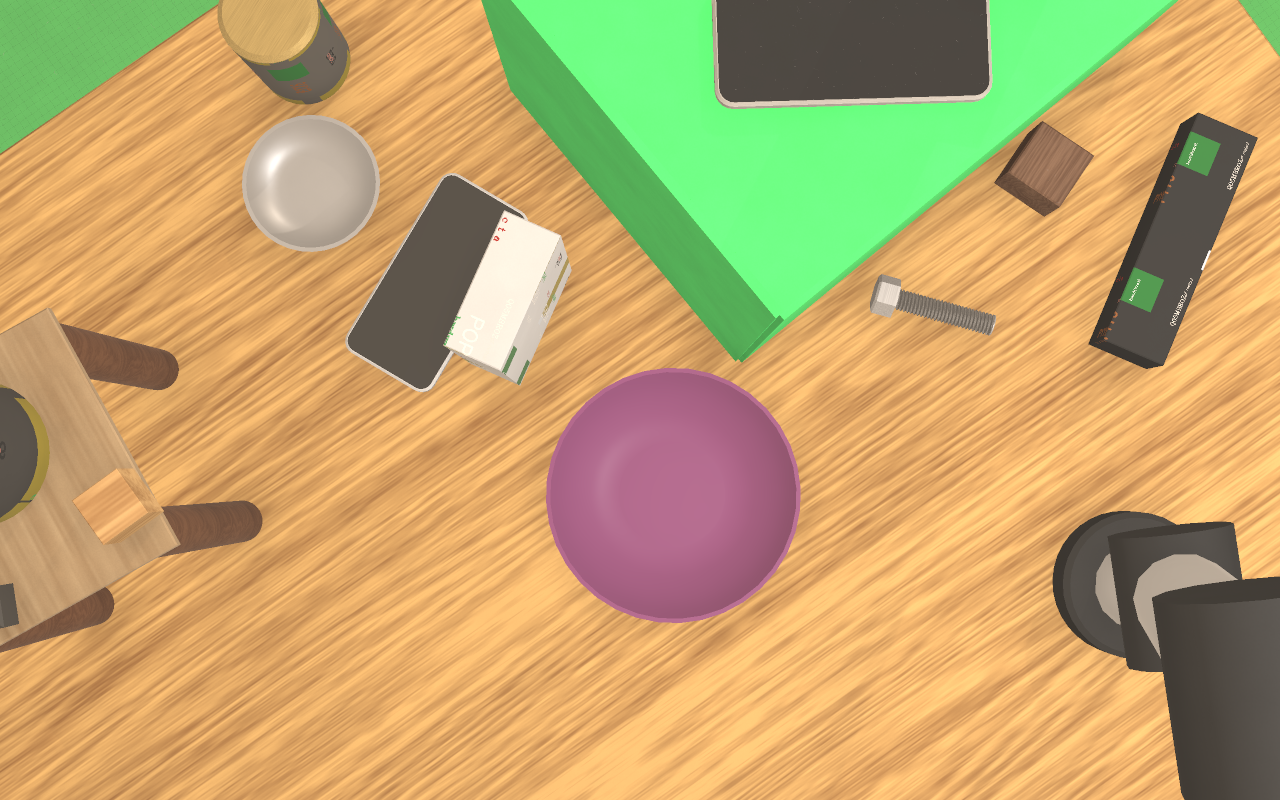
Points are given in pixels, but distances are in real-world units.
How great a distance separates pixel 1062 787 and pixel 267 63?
743mm

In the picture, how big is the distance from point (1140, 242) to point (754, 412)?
30.0 cm

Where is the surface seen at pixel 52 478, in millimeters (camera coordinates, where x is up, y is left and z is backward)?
(-45, 336, -883)

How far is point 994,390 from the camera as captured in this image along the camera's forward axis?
111.5 cm

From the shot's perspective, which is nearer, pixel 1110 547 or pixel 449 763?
pixel 1110 547

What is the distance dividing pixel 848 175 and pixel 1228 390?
1.507ft

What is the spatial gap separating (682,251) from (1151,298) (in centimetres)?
36.5

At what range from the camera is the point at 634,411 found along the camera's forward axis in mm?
1099

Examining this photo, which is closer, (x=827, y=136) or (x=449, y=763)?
(x=827, y=136)

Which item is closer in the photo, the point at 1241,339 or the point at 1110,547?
the point at 1110,547

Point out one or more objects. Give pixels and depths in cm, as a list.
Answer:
- box (1173,241): 108.2 cm
- can (288,46): 100.1 cm

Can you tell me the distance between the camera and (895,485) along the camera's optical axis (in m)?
1.111

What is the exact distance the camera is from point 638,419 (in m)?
1.103

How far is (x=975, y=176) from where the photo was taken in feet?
3.681

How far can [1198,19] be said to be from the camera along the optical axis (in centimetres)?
112.8

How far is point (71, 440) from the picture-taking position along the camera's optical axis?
88.4cm

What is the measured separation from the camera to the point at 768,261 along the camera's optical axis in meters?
0.800

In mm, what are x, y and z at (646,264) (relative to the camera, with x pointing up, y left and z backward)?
(98, -5, -1118)
